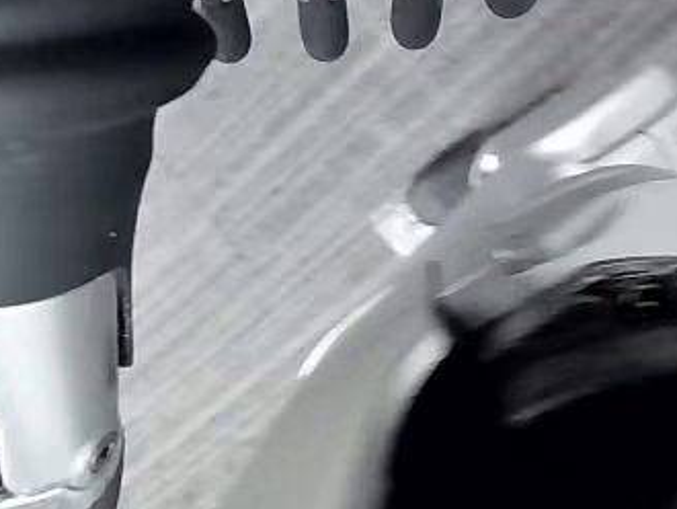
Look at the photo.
> Distance of point (372, 419) from the lens in centimetres? Number only.
15.7
> How much distance separates the camera from point (481, 29) in centimetres? Number only.
58.1
> What's the spatial distance between point (64, 454) and point (476, 317) in centimetres? Number only.
15.0
> What's the camera depth reading for point (347, 434) in centimetres? Number only.
15.6
> Estimate the distance from the camera to point (476, 317). Report lengths in centimetres. Number only.
20.2
> Which has the larger depth value, point (64, 454) or point (479, 335)?
point (479, 335)
> Could you estimate how far point (388, 489) is from the camera in centimetres? Number only.
14.5
